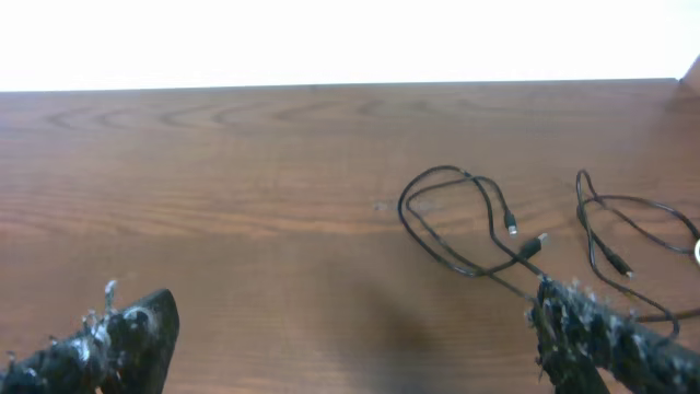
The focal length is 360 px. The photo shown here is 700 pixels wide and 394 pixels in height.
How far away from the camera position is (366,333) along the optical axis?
12.67 inches

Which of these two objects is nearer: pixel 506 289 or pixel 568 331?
pixel 568 331

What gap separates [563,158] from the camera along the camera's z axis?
482mm

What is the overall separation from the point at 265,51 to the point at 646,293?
0.61 metres

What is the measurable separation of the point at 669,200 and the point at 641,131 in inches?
5.80

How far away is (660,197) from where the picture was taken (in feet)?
1.39

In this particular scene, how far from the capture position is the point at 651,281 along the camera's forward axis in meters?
0.35

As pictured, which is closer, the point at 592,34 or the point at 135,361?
the point at 135,361

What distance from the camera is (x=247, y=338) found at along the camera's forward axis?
1.055 feet

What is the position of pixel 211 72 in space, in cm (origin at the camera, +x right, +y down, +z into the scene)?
(-24.5, -22.2, 64.0)

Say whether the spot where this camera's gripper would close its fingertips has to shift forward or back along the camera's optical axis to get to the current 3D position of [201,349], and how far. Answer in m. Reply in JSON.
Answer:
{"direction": "forward", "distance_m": 0.221}

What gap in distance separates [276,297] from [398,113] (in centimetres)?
35.5

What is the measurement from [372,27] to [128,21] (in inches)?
15.92

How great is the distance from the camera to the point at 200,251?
0.39 meters

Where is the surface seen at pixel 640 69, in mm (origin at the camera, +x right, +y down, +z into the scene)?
(512, -220, 613)

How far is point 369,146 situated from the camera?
1.684 feet

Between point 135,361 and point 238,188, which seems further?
point 238,188

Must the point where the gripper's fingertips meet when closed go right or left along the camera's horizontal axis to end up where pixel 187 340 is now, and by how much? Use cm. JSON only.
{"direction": "left", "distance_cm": 14.5}

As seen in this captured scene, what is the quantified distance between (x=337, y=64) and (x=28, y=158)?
499mm

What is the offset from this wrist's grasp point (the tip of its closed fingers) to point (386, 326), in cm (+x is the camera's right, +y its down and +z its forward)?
(3.7, 8.5, 23.1)

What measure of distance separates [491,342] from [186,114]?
55.4 cm

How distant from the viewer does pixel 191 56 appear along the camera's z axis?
621mm

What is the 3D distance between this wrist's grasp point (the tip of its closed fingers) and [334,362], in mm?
236

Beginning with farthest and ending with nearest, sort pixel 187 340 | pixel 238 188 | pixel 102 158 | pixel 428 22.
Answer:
1. pixel 428 22
2. pixel 102 158
3. pixel 238 188
4. pixel 187 340

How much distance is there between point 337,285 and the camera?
0.36 metres

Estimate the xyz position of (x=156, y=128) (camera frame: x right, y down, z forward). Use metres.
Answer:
(-0.305, -0.108, 0.567)

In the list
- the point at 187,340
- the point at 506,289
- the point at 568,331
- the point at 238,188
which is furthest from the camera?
the point at 238,188
